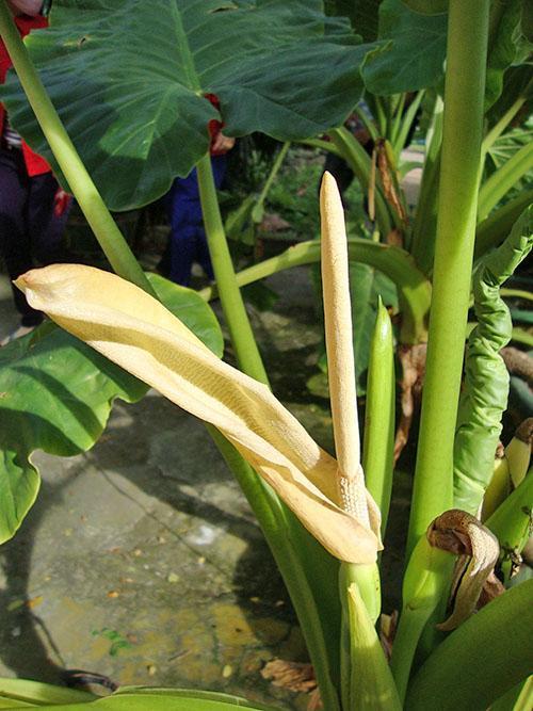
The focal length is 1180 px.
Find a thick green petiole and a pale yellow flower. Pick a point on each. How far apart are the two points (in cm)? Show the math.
Thick green petiole: at (366, 256), depth: about 127.6 cm
Pale yellow flower: at (208, 396), depth: about 69.5 cm
Gap in the image plane: about 19.3 cm
Depth gap = 127.6 - 69.5 = 58.1 cm
Distance = sqrt(gap in the image plane^2 + depth gap^2) = sqrt(19.3^2 + 58.1^2) = 61.2 cm
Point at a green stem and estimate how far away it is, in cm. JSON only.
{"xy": [380, 416], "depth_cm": 82.5}
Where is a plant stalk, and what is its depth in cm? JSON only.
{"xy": [228, 277], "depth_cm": 97.2}
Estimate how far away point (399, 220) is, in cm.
146.6
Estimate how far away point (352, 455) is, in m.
0.694
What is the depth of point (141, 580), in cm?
123.8
